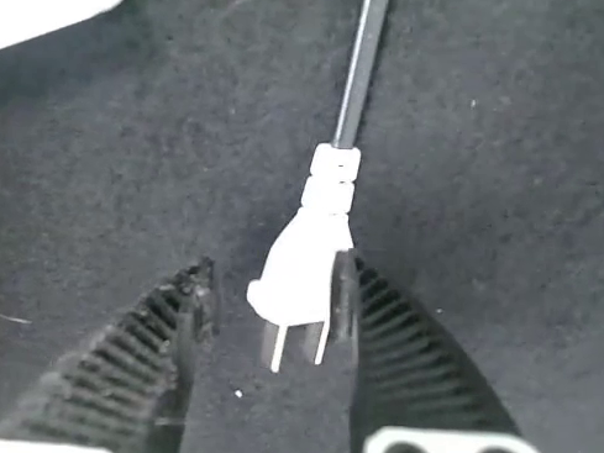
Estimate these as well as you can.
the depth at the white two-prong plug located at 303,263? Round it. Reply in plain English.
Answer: From the look of it, the white two-prong plug located at 303,263 is 13 centimeters from the camera.
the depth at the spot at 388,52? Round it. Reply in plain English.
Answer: From the look of it, the spot at 388,52 is 11 centimeters from the camera.
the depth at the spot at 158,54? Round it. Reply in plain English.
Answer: From the look of it, the spot at 158,54 is 11 centimeters from the camera.
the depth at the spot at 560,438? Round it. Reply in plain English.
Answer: From the look of it, the spot at 560,438 is 16 centimeters from the camera.
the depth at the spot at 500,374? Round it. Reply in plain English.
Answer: From the look of it, the spot at 500,374 is 15 centimeters from the camera.
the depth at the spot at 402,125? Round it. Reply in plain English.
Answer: From the look of it, the spot at 402,125 is 12 centimeters from the camera.
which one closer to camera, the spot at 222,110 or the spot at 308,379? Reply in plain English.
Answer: Measured from the camera, the closer of the spot at 222,110 and the spot at 308,379 is the spot at 222,110.
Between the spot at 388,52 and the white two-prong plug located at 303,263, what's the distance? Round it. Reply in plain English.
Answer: The straight-line distance between the spot at 388,52 and the white two-prong plug located at 303,263 is 5 centimeters.
